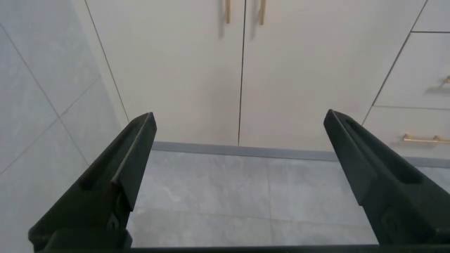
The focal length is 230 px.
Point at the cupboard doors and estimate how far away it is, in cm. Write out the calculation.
Pixel: (176, 63)
Endpoints: (112, 72), (240, 72)
Size in the image = 240 − 112 = 128 px
Physical size ≈ 39.7 cm
Depth = focal length × physical size / size in the image = 230 × 39.7 / 128 = 71.3 cm
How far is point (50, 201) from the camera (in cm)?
54.4
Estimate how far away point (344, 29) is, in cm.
56.7
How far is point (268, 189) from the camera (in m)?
0.886
